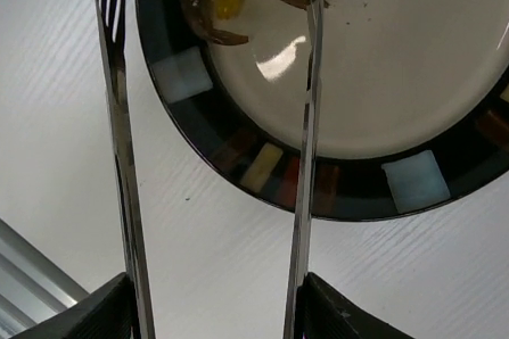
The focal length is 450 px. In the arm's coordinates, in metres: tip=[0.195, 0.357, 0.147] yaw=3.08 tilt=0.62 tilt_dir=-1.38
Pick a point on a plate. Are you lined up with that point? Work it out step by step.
Plate: at (458, 60)
Where the gripper would land, going straight down: (255, 193)
Offset right in the image: about 0.101 m
Offset up in the image: about 0.077 m
Image right, in the arm's axes = (cos(yaw), sin(yaw)) = (cos(3.08), sin(3.08)) = (-0.998, 0.062)
Image up, in the arm's axes = (-sin(yaw), cos(yaw)) = (-0.062, -0.998)
Move = offset right * image right + offset up * image up = 0.101 * (-0.998, 0.062) + 0.077 * (-0.062, -0.998) = (-0.106, -0.071) m
Target = tip + move = (0.195, 0.357) + (-0.106, -0.071) = (0.089, 0.286) m
Distance to move = sqrt((-0.106)^2 + (-0.071)^2) = 0.128 m
Lined up (within 0.02 m)? 0.128 >= 0.02, so no
